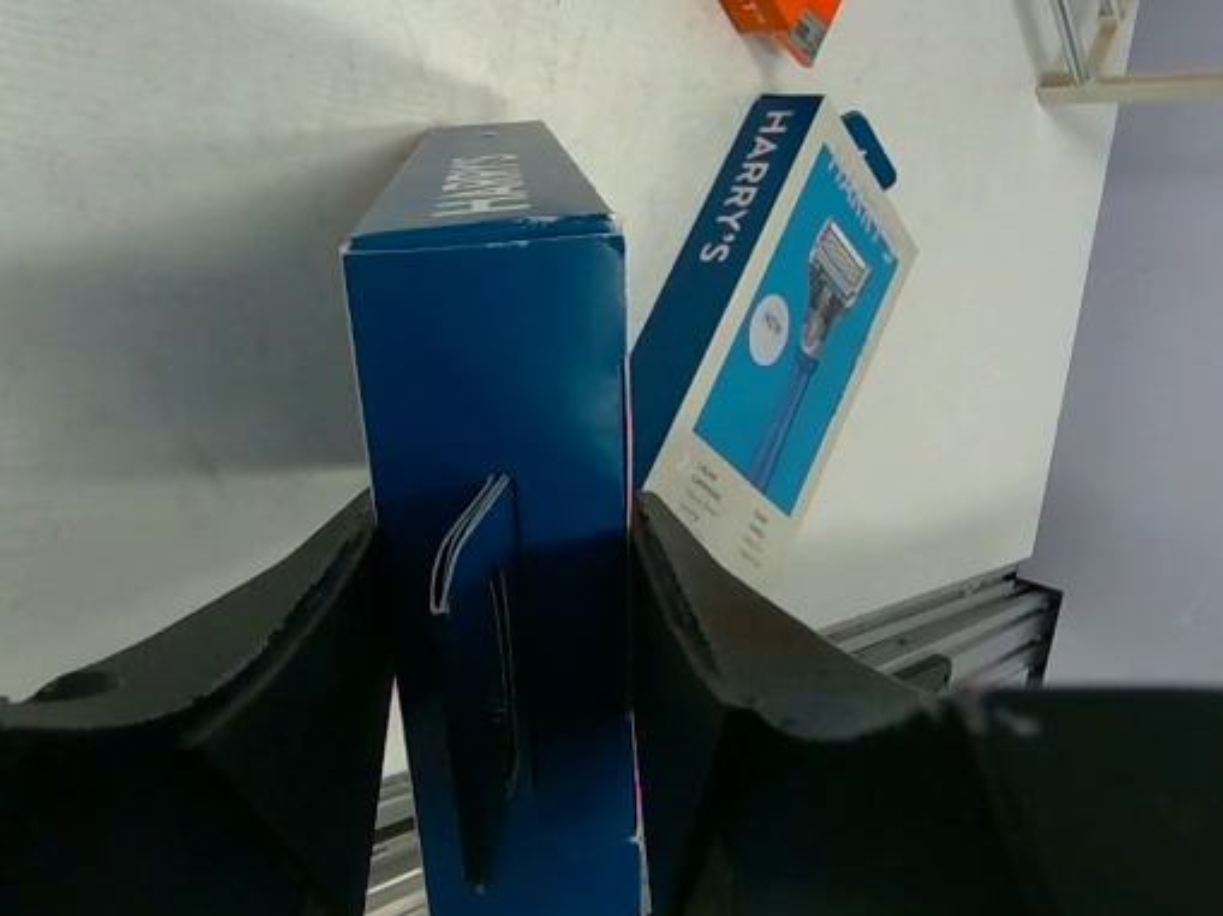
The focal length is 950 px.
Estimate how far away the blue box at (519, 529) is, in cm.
12.5
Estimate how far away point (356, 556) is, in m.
0.110
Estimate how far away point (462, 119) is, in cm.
29.7
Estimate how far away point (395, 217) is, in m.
0.126
